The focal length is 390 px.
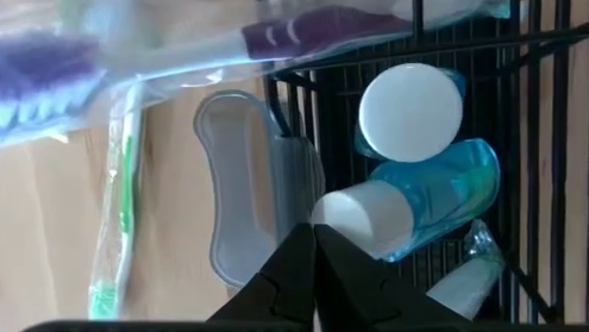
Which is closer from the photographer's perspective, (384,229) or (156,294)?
(384,229)

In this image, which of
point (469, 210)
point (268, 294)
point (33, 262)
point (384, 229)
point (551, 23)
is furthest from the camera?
point (33, 262)

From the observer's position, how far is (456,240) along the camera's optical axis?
0.175 m

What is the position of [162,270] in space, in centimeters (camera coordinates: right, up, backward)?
(-8.2, -6.5, -23.2)

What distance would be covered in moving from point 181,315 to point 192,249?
4.5cm

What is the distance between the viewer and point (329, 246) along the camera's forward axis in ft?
0.290

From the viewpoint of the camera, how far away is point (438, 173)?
137mm

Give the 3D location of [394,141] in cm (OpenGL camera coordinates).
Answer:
(2.4, 0.6, -9.4)

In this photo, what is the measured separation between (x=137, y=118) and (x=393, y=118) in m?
0.168

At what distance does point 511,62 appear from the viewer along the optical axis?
0.558 ft

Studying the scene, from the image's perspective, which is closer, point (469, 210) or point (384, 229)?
point (384, 229)

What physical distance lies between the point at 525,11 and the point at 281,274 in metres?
0.163

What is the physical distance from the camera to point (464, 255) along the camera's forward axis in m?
0.175

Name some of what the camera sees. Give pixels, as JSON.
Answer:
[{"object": "wrapped purple toothbrush", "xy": [284, 29]}]

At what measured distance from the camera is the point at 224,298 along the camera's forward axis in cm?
22.3

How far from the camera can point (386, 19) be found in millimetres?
114

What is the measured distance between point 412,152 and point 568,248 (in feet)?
0.427

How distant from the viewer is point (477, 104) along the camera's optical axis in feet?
0.566
